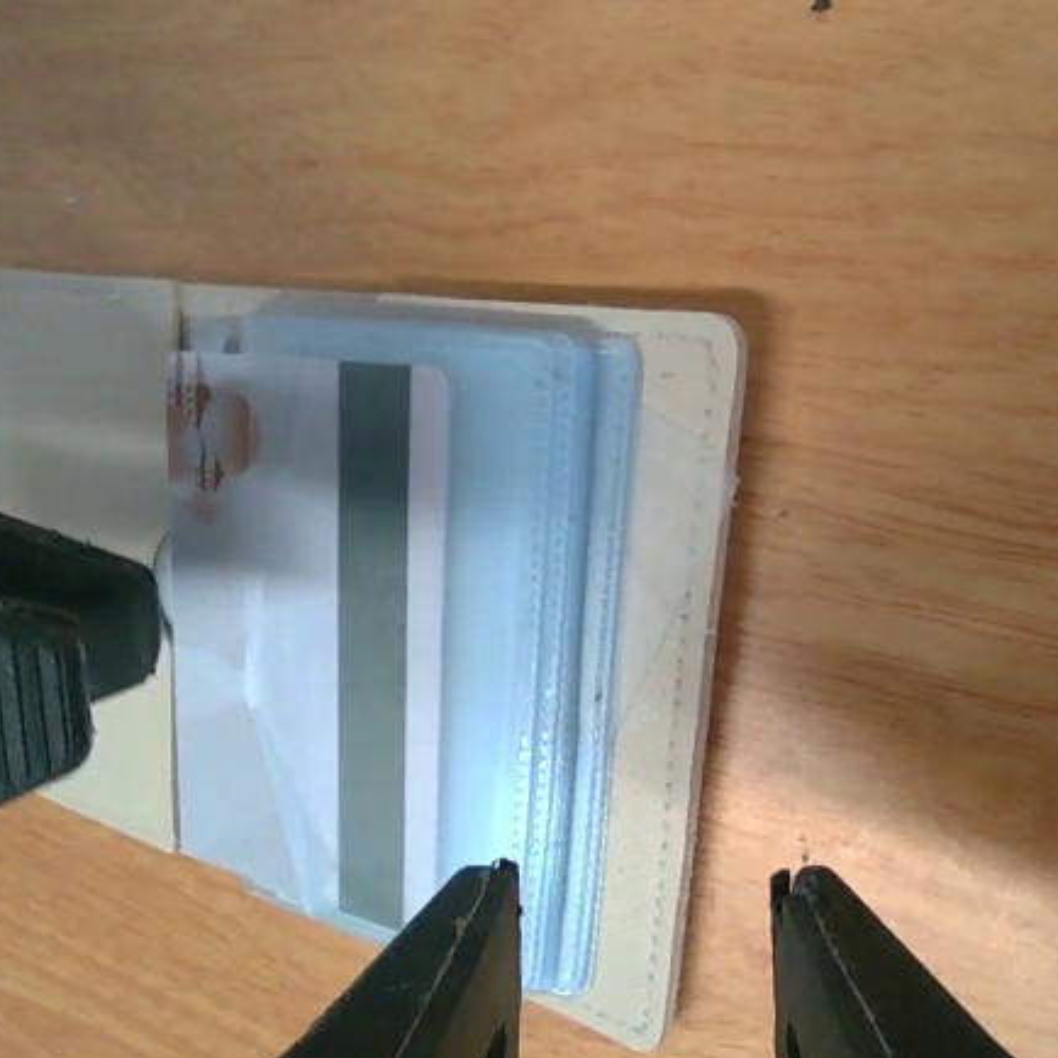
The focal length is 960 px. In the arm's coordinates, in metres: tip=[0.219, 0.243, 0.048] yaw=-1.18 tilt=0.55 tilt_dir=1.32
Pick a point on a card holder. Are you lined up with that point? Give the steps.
Card holder: at (695, 613)
Going straight down, the gripper lands at: (773, 794)
Offset right in the picture: about -0.009 m
Offset up in the picture: about 0.024 m
Picture right, in the arm's axes = (cos(yaw), sin(yaw)) = (cos(-1.18), sin(-1.18)) = (0.381, -0.925)
Picture up, in the arm's axes = (-sin(yaw), cos(yaw)) = (0.925, 0.381)
Move = offset right * picture right + offset up * picture up = -0.009 * (0.381, -0.925) + 0.024 * (0.925, 0.381) = (0.019, 0.017) m
New position = tip + move = (0.219, 0.243) + (0.019, 0.017) = (0.238, 0.260) m
Distance to move = sqrt(0.019^2 + 0.017^2) = 0.025 m
Lined up (within 0.02 m)? 0.025 >= 0.02, so no
